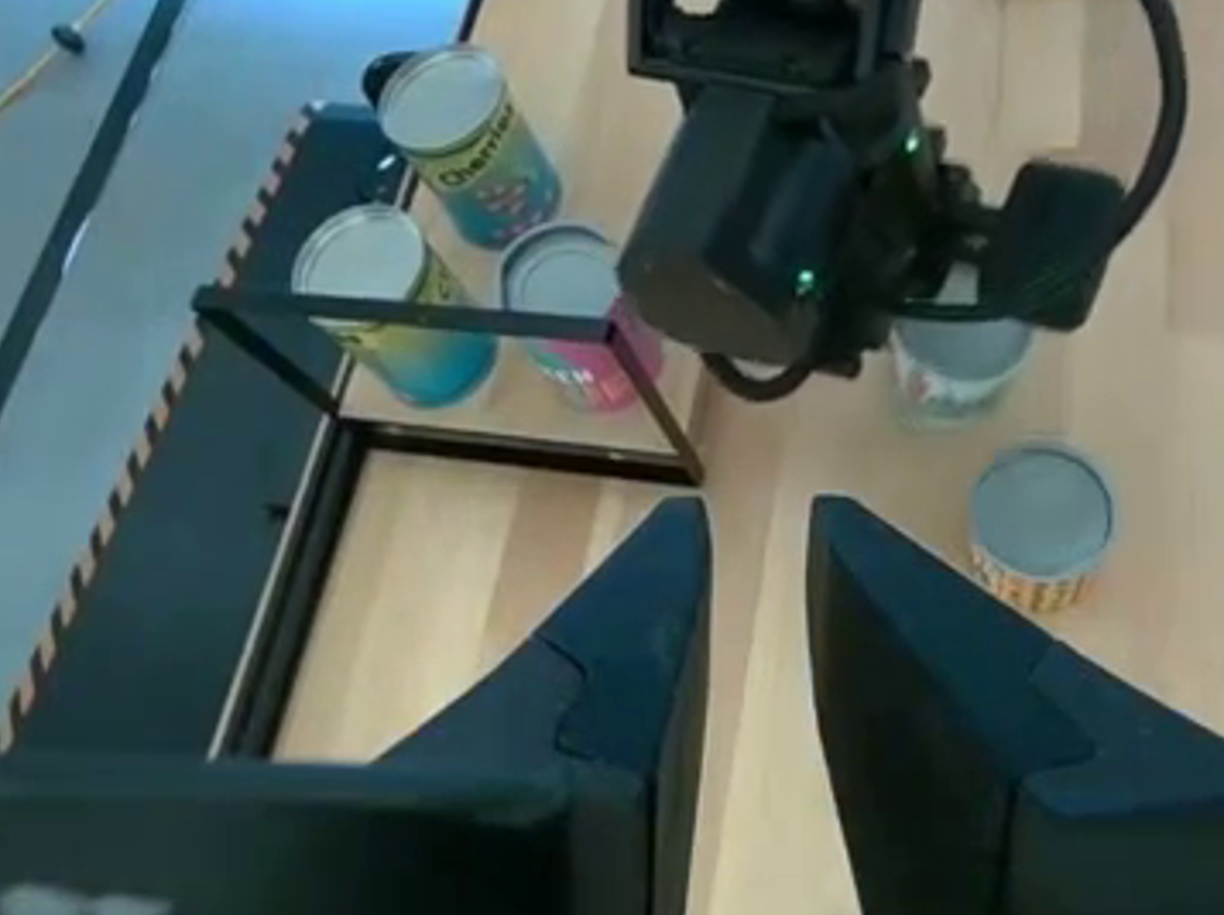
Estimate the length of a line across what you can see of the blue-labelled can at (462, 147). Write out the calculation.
True span ≈ 5.9 cm
Edges: (421, 170), (521, 116)
Span in the image = √((521 - 421)² + (170 - 116)²) = 114 px
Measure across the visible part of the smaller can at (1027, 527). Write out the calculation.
True span ≈ 6.0 cm
Edges: (972, 527), (1112, 527)
Span in the image = 1112 - 972 = 140 px
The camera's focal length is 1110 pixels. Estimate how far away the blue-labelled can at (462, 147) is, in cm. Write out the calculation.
Depth = focal length · true span / span in the image = 1110 · 5.9 / 114 = 57.4 cm
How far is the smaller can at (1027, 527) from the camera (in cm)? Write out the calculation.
Depth = focal length · true span / span in the image = 1110 · 6.0 / 140 = 47.6 cm
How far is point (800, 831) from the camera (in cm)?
50.4
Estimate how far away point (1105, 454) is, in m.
0.546
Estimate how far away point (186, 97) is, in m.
2.147
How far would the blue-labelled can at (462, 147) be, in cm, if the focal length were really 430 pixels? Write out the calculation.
Depth = focal length · true span / span in the image = 430 · 5.9 / 114 = 22.3 cm
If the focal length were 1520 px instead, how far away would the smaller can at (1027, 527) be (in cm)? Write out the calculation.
Depth = focal length · true span / span in the image = 1520 · 6.0 / 140 = 65.1 cm
